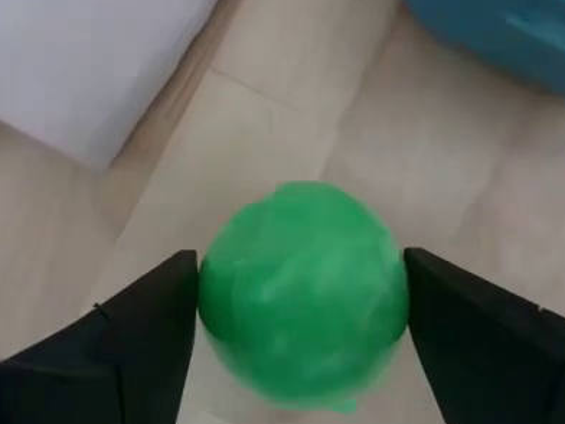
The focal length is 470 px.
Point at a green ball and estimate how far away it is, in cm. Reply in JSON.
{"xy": [301, 294], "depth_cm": 7.8}
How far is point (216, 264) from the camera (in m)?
0.088
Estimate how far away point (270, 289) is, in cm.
7.9
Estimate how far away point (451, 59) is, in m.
0.140
